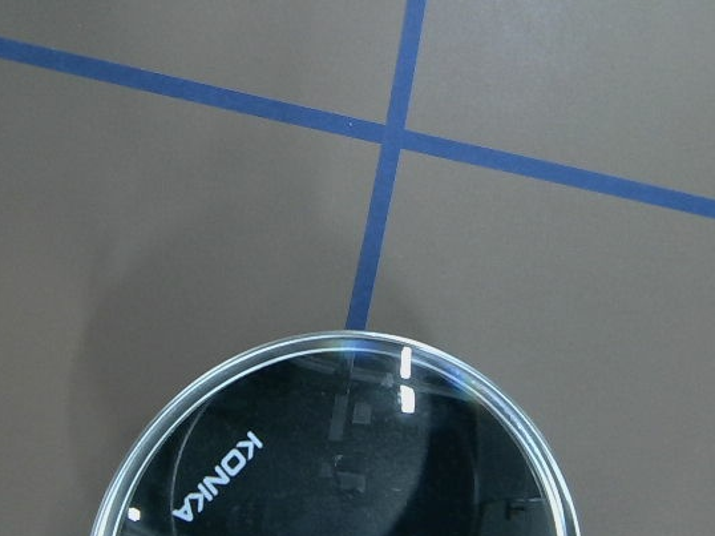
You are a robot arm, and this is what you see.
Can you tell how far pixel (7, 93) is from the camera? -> About 286 millimetres.
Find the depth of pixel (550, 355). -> About 322 millimetres.
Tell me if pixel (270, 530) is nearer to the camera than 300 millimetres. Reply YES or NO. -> YES.
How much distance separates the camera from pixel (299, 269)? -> About 304 millimetres.
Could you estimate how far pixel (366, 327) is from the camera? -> About 309 millimetres.
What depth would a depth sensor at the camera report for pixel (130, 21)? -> About 295 millimetres.
